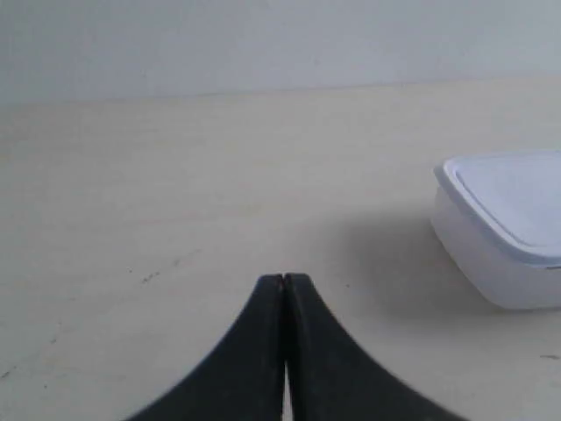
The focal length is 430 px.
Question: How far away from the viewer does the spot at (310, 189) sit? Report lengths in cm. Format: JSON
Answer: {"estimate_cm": 45.8}

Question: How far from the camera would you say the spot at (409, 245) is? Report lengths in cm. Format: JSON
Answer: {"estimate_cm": 39.1}

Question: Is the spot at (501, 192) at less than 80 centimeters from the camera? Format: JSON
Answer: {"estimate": true}

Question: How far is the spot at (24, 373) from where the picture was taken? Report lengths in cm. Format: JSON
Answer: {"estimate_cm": 28.1}

